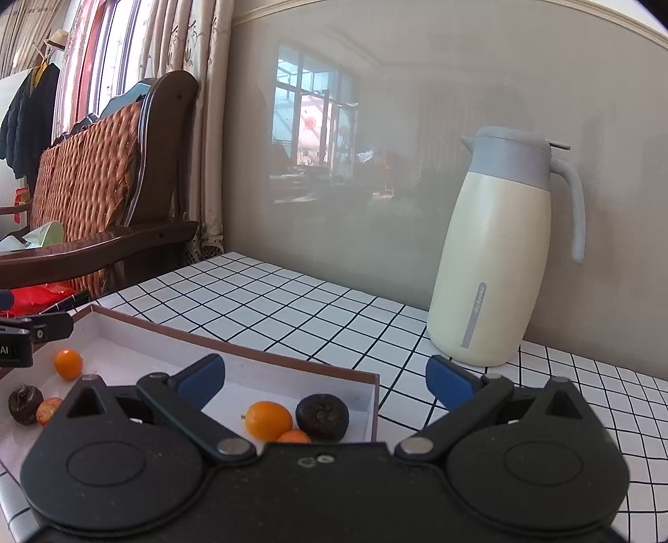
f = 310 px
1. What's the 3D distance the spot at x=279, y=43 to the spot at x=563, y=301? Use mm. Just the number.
689
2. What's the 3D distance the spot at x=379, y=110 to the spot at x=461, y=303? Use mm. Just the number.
330
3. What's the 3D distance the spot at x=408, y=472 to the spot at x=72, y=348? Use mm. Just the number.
370
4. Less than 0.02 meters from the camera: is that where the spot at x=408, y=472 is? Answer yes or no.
no
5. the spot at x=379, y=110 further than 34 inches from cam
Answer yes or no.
no
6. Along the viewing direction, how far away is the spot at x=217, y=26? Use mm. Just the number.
472
